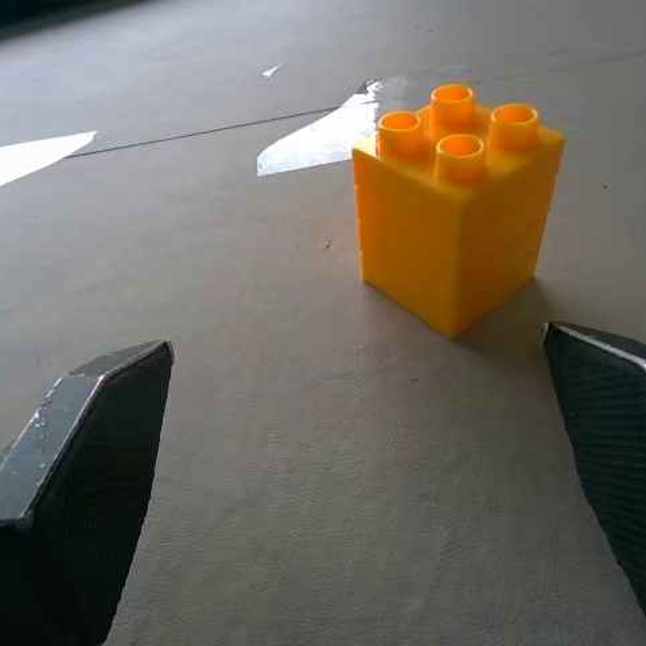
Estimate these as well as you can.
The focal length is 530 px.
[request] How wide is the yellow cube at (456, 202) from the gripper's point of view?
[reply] About 4.6 cm.
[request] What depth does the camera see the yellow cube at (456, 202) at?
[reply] About 10.3 cm.
